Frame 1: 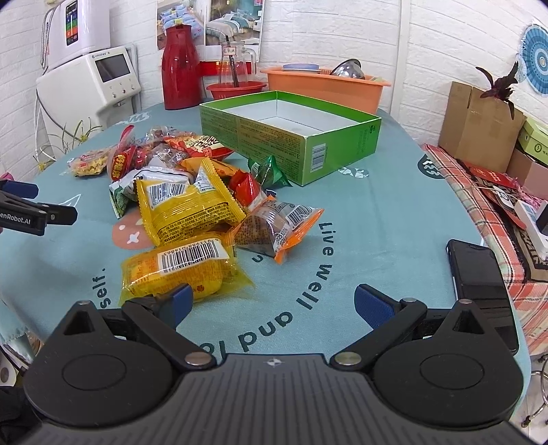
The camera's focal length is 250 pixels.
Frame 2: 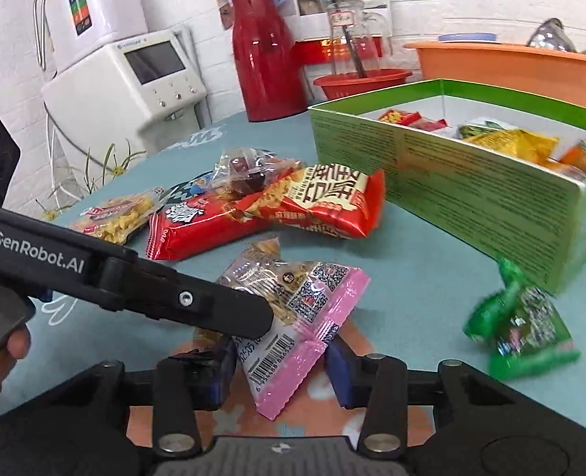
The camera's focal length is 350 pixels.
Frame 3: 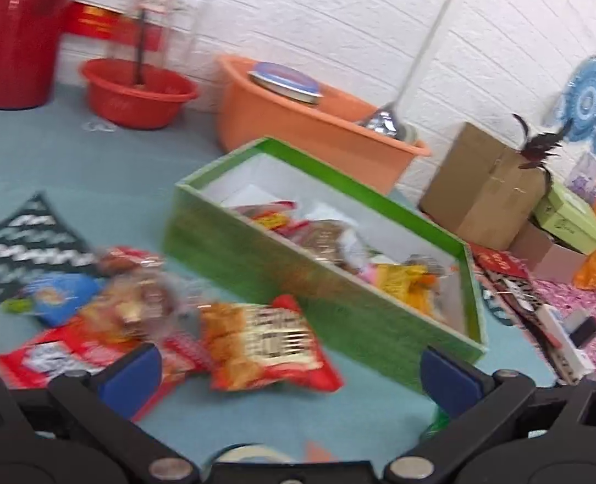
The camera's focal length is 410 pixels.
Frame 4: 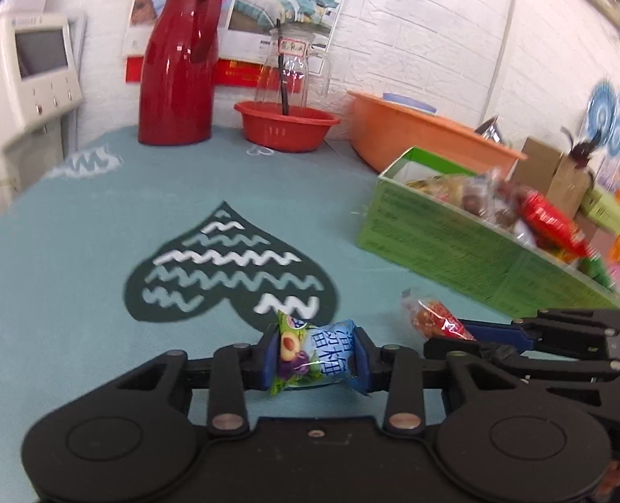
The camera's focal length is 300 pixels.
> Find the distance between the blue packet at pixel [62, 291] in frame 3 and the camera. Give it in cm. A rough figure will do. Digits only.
22
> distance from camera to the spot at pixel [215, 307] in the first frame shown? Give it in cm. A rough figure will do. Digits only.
19
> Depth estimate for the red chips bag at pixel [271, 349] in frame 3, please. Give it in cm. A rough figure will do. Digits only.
25
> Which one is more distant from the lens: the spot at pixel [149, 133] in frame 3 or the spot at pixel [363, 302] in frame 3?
spot at pixel [149, 133] in frame 3
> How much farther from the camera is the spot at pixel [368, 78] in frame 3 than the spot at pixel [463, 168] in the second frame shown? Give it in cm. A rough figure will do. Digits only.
57
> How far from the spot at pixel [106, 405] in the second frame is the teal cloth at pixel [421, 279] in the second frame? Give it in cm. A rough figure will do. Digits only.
18
